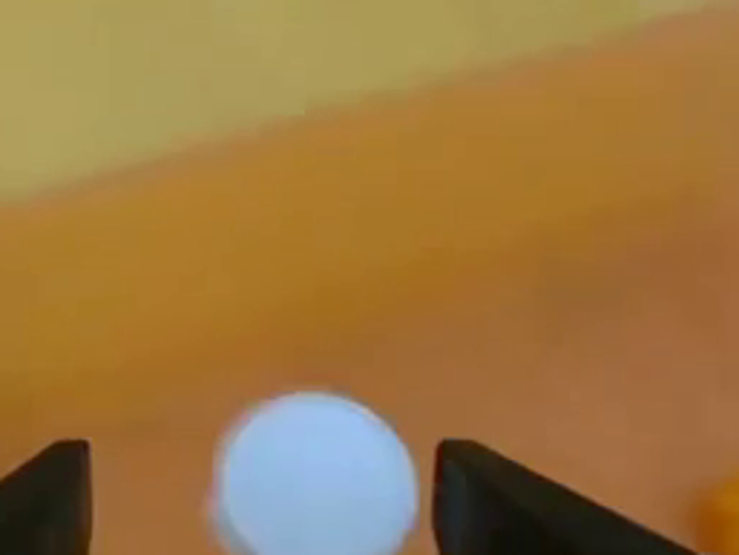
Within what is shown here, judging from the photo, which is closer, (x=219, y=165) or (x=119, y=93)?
(x=219, y=165)

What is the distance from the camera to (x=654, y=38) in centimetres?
17.9

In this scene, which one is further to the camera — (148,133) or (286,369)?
(148,133)

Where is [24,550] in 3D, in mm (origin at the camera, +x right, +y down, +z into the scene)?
(-28, 22, 71)

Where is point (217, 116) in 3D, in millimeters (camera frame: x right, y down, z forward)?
(-40, -42, 240)

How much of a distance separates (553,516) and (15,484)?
50mm

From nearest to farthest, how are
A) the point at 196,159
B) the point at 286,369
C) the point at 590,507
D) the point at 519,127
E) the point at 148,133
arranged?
the point at 590,507 → the point at 196,159 → the point at 519,127 → the point at 286,369 → the point at 148,133

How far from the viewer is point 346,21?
26.6 cm

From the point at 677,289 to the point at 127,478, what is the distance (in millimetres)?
132

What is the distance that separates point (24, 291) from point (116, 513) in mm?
53

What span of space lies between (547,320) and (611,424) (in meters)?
0.026

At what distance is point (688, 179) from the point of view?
0.230 m

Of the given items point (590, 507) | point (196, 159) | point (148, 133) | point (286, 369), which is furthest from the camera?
point (148, 133)

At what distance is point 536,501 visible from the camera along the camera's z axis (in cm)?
9.0

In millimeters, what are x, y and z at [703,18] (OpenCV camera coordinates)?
(57, -45, 181)

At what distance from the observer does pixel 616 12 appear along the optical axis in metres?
0.281

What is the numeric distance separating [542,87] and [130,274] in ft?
0.260

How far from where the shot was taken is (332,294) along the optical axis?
202 mm

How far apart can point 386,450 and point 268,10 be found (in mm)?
170

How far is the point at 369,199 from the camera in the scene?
0.178 m

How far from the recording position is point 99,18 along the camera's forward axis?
253 mm

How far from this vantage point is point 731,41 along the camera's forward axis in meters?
0.191
